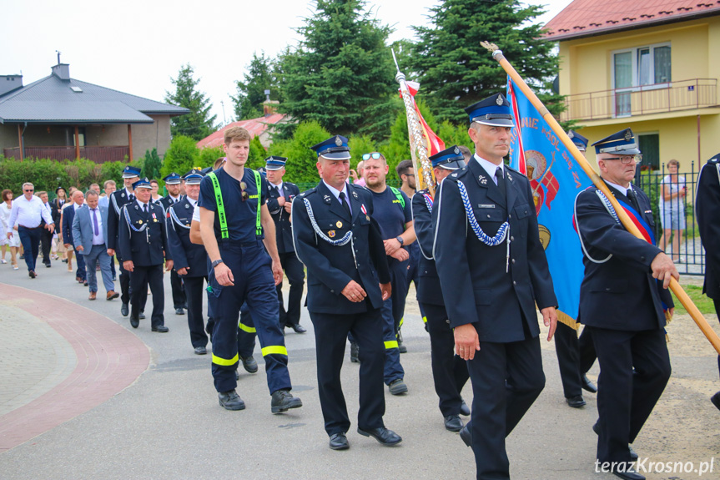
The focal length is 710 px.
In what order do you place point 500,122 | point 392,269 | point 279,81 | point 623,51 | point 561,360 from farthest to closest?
point 279,81, point 623,51, point 392,269, point 561,360, point 500,122

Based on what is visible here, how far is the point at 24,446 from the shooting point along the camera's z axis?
5.55 meters

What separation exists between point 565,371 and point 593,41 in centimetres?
2378

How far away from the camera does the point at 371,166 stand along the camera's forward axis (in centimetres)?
718

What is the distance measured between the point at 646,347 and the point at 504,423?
3.83 feet

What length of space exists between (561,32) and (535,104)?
23.0 meters

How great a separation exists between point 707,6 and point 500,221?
918 inches

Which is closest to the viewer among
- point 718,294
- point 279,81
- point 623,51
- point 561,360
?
point 718,294

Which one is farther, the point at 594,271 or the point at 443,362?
the point at 443,362

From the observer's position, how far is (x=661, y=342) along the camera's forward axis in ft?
14.8

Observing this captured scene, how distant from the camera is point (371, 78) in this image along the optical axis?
93.0ft

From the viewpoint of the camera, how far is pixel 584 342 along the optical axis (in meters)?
5.90

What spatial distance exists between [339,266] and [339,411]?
107cm

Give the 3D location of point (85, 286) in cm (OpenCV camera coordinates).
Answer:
(-613, 104, 1580)

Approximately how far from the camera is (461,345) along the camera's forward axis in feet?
13.0

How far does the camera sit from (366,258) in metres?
5.42

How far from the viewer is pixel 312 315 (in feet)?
17.7

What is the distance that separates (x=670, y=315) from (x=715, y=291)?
1.68 feet

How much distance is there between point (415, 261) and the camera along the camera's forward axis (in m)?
8.11

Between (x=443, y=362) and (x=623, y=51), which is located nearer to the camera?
(x=443, y=362)

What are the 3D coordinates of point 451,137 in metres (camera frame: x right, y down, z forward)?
(2.30, -2.57, 17.73)

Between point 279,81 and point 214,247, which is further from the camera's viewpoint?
point 279,81

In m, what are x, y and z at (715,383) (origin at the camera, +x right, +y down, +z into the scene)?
(3.24, 1.31, 6.45)
